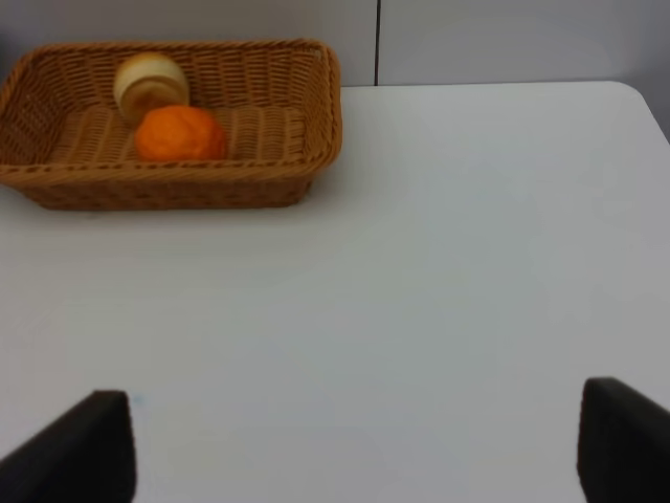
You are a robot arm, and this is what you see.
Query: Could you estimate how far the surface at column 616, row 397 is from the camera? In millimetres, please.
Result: roughly 106 mm
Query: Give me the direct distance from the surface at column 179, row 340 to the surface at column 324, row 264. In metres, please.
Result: roughly 0.125 m
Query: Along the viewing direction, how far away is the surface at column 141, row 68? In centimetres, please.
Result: roughly 55.9 cm
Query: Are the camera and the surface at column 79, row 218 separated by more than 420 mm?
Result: yes
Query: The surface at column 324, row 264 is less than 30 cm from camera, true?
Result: no
